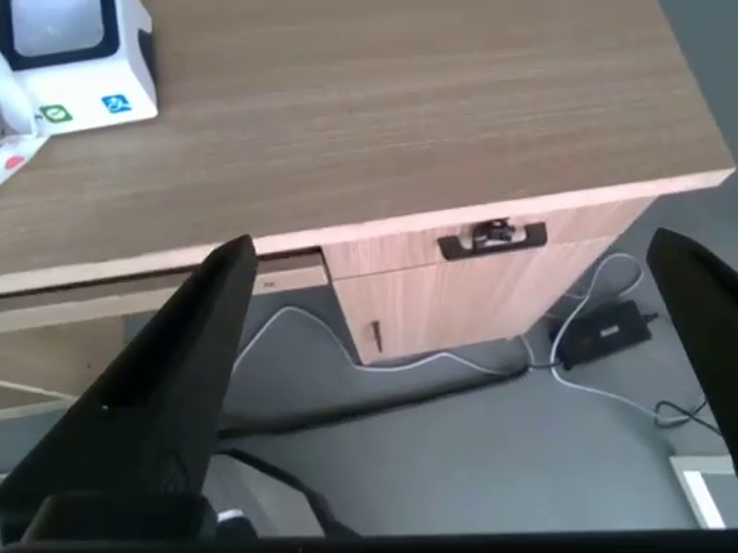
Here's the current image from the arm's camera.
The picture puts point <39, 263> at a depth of thirty-eight centimetres.
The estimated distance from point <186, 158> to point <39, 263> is thirteen centimetres.
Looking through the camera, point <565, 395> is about one hundred nine centimetres away.
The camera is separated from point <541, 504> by one hundred two centimetres.
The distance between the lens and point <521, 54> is forty-five centimetres.
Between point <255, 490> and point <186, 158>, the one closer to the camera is point <186, 158>.
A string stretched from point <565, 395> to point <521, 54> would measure eighty-five centimetres.
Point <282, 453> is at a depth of one hundred six centimetres.
